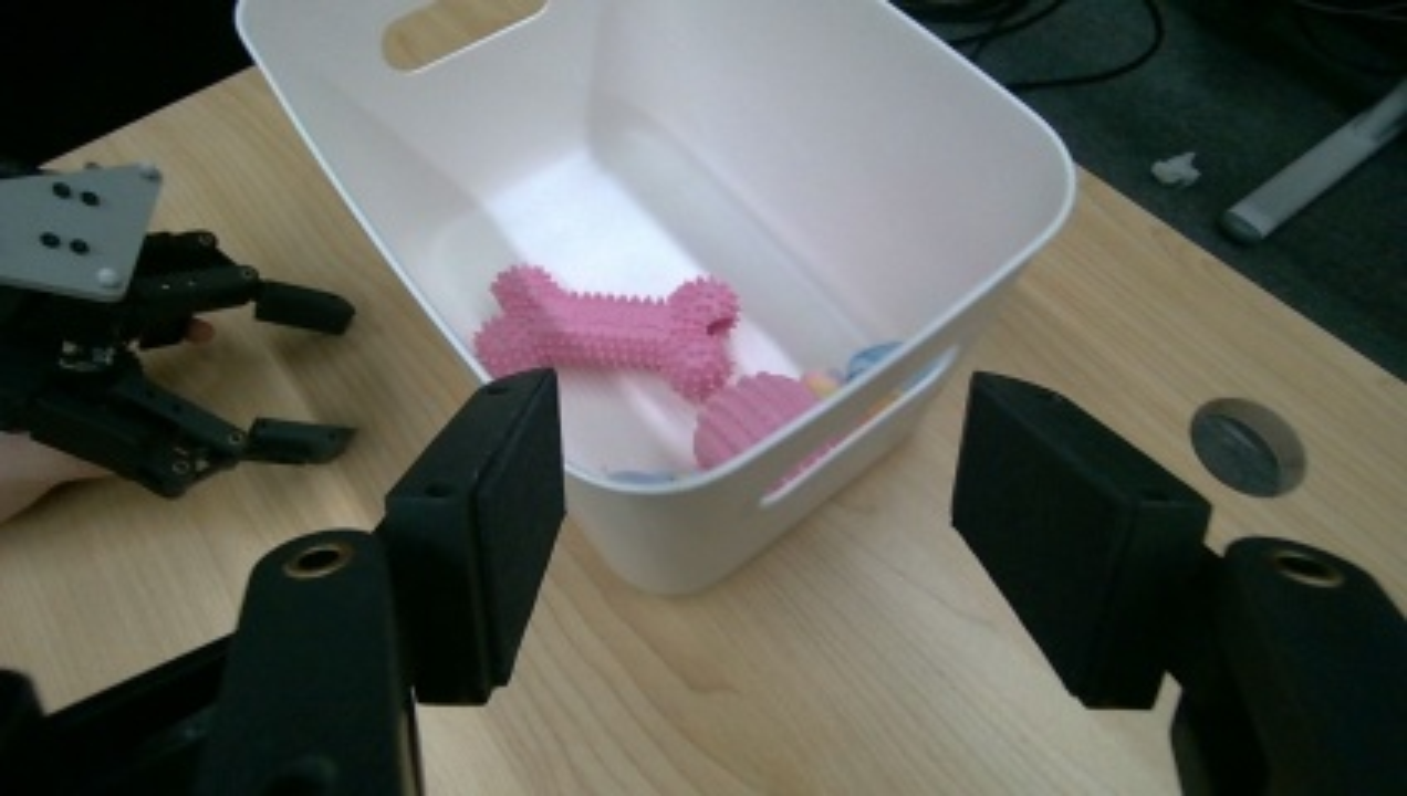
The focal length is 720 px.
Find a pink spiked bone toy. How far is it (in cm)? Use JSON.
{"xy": [559, 326], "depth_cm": 31.9}
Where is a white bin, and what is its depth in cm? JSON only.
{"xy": [768, 144], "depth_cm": 34.1}
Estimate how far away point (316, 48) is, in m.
0.283
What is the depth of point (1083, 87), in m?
1.389
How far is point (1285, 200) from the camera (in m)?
1.199
